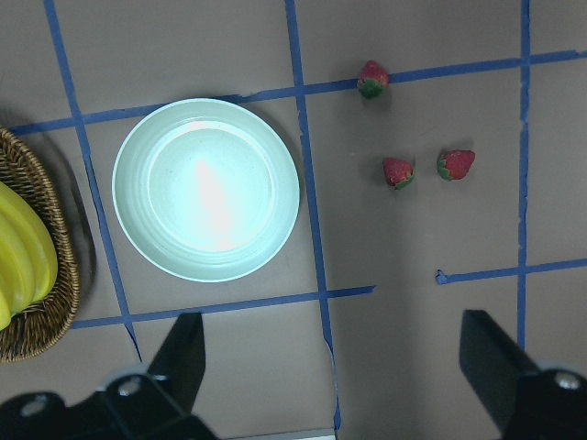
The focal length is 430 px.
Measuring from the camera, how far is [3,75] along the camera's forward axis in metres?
0.441

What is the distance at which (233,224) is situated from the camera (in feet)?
1.575

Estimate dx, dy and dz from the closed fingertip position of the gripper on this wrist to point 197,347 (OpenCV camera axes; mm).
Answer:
(-44, 2, -24)

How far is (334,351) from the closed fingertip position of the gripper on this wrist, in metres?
0.399

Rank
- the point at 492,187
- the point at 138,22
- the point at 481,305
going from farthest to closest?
the point at 481,305 > the point at 492,187 > the point at 138,22

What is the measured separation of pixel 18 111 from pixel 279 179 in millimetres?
284

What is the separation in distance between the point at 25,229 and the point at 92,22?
0.221 m

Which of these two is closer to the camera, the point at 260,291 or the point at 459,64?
the point at 459,64

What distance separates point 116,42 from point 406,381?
0.518 meters

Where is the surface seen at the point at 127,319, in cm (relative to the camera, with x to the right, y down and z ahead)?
(-20.9, 12.2, 51.8)

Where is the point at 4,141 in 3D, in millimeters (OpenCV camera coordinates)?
(-302, -78, 435)

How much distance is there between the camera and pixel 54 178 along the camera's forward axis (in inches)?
18.51

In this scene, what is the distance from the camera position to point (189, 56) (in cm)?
44.0

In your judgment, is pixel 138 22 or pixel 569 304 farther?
pixel 569 304

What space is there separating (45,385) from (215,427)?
0.221m

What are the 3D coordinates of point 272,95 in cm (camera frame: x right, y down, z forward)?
(-2.9, -12.9, 45.2)

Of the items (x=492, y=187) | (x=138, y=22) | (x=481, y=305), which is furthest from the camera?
(x=481, y=305)

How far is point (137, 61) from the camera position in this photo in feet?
1.444

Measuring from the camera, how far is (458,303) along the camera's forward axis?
52.2 centimetres

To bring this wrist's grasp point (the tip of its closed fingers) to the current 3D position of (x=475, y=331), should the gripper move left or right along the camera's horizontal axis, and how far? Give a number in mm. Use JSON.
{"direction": "right", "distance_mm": 42}

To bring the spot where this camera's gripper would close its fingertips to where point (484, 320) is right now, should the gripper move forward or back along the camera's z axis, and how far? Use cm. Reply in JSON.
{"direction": "back", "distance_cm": 2.7}

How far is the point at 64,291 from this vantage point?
0.478m

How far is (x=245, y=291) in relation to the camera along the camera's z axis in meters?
0.511

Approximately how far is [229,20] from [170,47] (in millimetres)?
67

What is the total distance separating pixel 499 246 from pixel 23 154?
1.737ft

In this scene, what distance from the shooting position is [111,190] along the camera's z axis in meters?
0.475

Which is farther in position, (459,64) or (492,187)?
(492,187)
